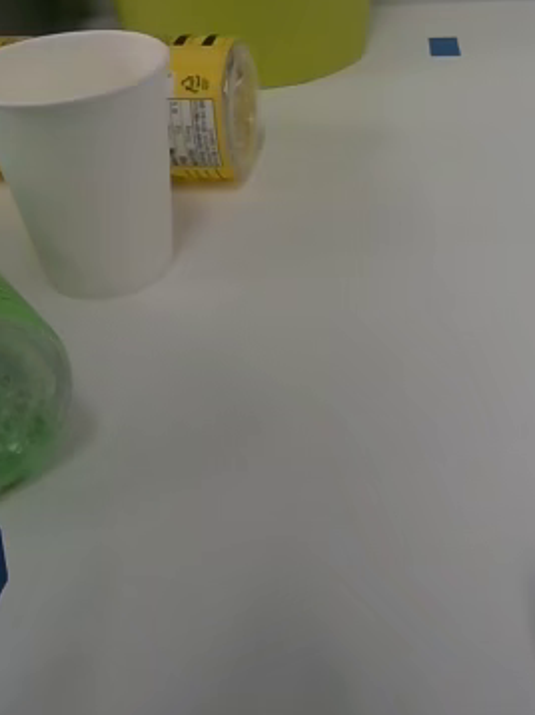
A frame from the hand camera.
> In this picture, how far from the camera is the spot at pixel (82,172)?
The camera is 10.1 inches from the spot at pixel (82,172).
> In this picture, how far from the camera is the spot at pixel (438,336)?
The camera is 10.6 inches from the spot at pixel (438,336).
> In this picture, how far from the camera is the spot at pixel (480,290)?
The camera is 11.3 inches from the spot at pixel (480,290).
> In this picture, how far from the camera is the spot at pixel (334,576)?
The camera is 7.8 inches from the spot at pixel (334,576).
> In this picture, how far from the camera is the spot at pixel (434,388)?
The camera is 9.8 inches from the spot at pixel (434,388).
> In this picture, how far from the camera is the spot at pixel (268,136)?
The camera is 16.0 inches from the spot at pixel (268,136).
